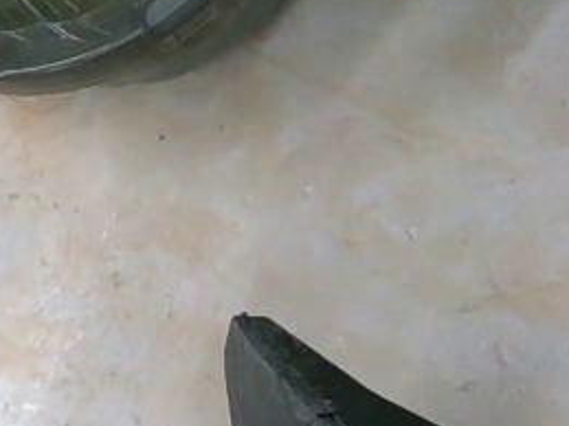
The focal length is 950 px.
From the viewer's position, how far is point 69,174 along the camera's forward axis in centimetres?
26.1

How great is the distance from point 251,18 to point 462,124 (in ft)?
0.18

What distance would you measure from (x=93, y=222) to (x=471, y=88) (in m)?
0.10

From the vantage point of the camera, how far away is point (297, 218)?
0.24 metres

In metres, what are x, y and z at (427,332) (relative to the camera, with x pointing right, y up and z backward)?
(0.030, -0.027, -0.225)

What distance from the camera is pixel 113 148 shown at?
25.8cm

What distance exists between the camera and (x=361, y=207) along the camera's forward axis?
0.773 feet

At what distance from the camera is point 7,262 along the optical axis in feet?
0.86

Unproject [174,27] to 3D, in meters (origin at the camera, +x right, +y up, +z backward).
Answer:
(-0.022, 0.038, -0.192)

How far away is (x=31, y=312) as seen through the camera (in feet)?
0.84

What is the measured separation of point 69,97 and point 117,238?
0.148 ft

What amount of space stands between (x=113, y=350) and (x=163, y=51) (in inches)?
3.39

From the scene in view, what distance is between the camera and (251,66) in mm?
251

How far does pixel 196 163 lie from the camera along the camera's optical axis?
0.25 metres

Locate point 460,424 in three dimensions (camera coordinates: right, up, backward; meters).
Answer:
(0.036, -0.046, -0.219)

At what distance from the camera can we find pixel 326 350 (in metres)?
0.23

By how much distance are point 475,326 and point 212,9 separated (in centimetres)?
9.1

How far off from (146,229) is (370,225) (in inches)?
2.29
